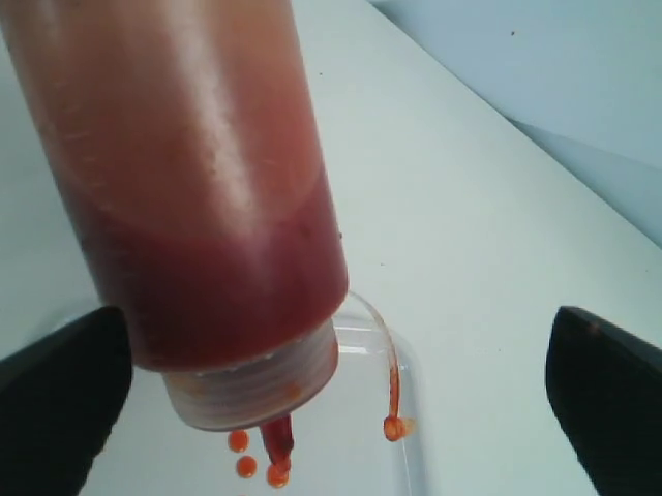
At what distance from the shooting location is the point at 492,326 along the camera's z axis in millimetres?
331

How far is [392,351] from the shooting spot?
0.991 feet

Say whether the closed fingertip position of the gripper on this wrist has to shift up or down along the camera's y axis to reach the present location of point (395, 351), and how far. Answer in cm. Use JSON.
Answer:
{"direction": "down", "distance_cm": 4.1}

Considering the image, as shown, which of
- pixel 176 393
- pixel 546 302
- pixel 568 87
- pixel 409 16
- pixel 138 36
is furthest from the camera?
pixel 409 16

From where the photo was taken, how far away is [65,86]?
0.332ft

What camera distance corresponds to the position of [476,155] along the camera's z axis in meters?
0.433

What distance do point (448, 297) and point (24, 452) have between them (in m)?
0.284

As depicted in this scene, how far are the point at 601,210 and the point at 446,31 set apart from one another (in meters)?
0.216

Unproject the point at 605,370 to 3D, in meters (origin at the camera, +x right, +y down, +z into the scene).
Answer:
(0.052, 0.027, 0.097)

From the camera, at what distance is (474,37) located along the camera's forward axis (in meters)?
0.467

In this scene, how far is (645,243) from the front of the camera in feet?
1.352

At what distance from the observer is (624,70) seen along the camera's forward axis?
1.231 feet

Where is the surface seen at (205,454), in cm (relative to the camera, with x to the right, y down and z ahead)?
(-6.0, 11.0, 24.7)

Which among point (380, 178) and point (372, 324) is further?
point (380, 178)

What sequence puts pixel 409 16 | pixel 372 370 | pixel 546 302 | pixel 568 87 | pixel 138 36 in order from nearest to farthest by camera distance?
pixel 138 36
pixel 372 370
pixel 546 302
pixel 568 87
pixel 409 16

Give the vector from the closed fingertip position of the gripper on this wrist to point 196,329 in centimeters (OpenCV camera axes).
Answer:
(-3.1, -1.1, -0.6)

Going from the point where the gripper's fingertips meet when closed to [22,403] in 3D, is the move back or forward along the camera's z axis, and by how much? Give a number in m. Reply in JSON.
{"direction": "back", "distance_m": 0.039}

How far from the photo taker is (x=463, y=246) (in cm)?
36.7

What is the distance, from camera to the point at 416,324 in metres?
0.318

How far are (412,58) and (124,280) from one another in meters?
0.445

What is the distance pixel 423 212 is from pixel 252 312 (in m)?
0.278

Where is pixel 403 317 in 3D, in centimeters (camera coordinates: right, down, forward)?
(4.6, 5.7, 31.9)

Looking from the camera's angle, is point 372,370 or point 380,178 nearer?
point 372,370

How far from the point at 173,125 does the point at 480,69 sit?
42.9 centimetres

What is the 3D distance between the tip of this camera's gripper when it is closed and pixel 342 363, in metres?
0.175

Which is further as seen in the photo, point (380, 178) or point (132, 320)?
point (380, 178)

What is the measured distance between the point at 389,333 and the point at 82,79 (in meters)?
0.244
